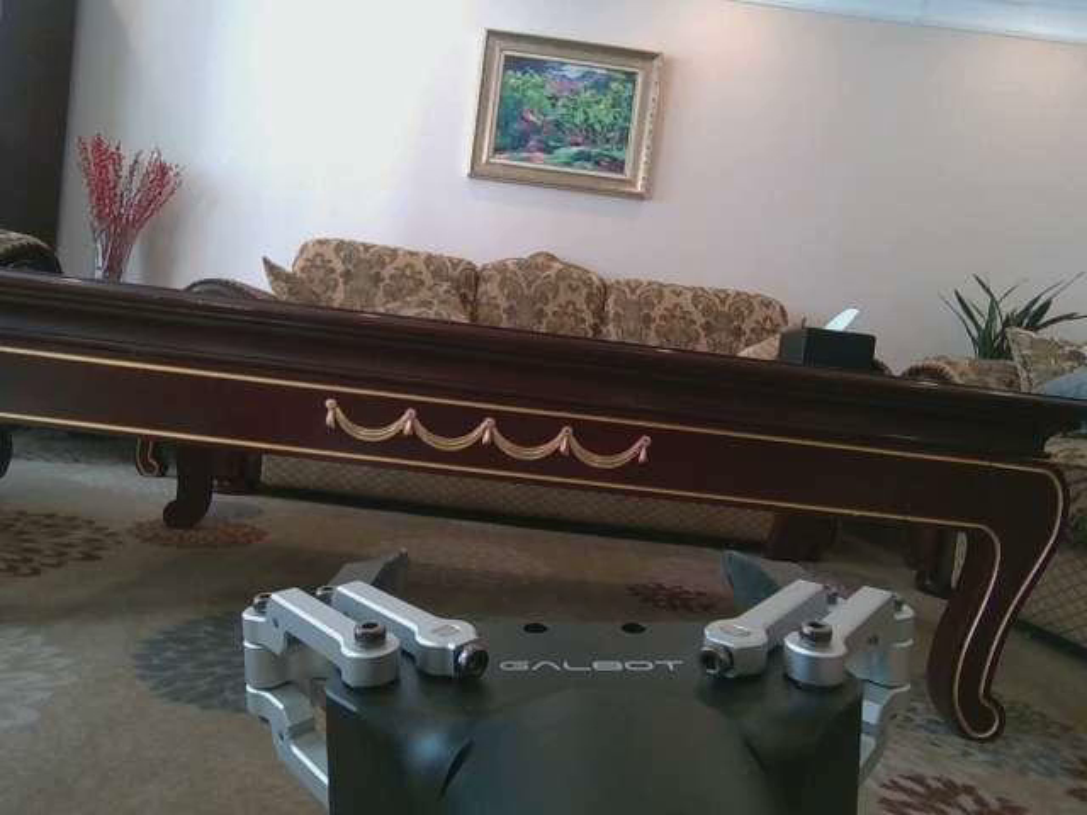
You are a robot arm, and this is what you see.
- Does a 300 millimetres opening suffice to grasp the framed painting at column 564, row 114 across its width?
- Nope.
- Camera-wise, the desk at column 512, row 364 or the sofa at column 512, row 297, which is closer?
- Looks like the desk.
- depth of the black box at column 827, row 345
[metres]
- About 1.115 metres.
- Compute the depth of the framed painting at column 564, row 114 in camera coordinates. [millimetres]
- 2989 millimetres or so.
